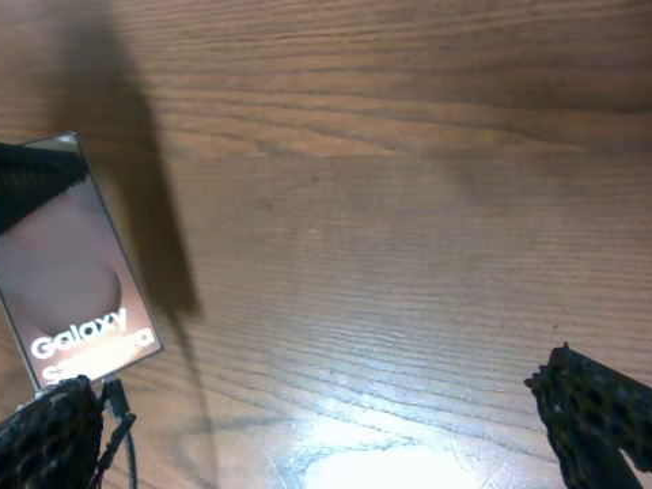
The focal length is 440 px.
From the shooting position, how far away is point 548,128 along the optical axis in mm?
262

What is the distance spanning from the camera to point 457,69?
281mm

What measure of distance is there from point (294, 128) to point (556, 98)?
0.165 metres

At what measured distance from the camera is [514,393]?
10.14 inches

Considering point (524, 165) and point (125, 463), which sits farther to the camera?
point (125, 463)

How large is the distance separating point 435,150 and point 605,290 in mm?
124

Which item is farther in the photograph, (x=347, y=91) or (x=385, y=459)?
(x=347, y=91)

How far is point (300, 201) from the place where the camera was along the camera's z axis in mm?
308

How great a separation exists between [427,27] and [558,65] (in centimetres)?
8.4

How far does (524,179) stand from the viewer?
26.4 centimetres

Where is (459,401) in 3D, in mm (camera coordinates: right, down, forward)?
(79, 93, 266)

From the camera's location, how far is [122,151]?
1.186 ft

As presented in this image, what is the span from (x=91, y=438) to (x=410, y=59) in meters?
0.279

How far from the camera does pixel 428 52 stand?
28.7 cm

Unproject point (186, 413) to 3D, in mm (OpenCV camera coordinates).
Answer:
(-104, 126, 324)

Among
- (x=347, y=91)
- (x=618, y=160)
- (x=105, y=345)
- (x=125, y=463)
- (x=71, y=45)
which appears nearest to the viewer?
(x=618, y=160)

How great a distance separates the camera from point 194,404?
0.323 m

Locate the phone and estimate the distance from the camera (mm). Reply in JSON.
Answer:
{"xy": [64, 277], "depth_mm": 271}
